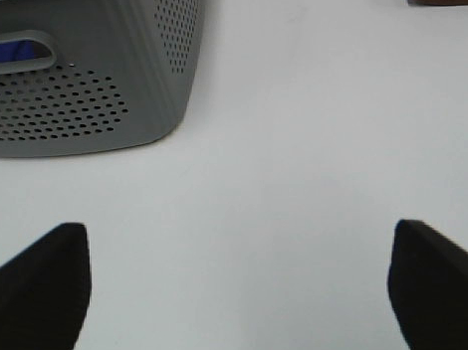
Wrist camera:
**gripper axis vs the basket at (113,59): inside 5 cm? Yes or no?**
No

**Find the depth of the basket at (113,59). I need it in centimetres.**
38.0 cm

